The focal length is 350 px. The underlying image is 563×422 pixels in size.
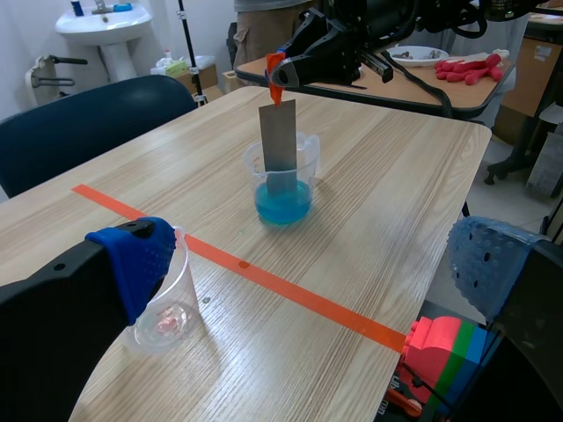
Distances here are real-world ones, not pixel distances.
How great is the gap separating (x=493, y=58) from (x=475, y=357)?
875 mm

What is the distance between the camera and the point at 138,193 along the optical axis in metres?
0.53

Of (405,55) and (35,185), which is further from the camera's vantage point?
(405,55)

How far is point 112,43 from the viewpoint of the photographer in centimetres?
218.0

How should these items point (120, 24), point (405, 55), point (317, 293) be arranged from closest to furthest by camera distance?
point (317, 293) → point (405, 55) → point (120, 24)

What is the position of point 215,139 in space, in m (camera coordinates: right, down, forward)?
(-0.133, -0.153, 0.668)

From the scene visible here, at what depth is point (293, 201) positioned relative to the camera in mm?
429

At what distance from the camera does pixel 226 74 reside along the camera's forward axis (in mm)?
2123

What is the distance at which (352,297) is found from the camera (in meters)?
0.35

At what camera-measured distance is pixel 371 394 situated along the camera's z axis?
277 millimetres

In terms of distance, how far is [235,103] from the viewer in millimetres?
818

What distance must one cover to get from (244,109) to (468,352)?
2.204ft

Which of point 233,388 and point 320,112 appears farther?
point 320,112

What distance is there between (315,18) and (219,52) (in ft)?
8.49

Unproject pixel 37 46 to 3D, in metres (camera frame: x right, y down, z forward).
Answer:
(-1.512, -1.058, 2.100)

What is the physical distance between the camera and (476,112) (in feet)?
2.33

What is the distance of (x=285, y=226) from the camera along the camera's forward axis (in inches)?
17.67

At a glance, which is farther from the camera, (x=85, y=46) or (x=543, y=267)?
(x=85, y=46)

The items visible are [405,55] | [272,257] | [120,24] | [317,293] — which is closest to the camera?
[317,293]

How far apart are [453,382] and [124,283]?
0.28 meters

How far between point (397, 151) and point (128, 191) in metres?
0.44

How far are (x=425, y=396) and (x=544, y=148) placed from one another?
1.71 meters

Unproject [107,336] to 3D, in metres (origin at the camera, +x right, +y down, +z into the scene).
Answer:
(-0.043, 0.029, 0.084)
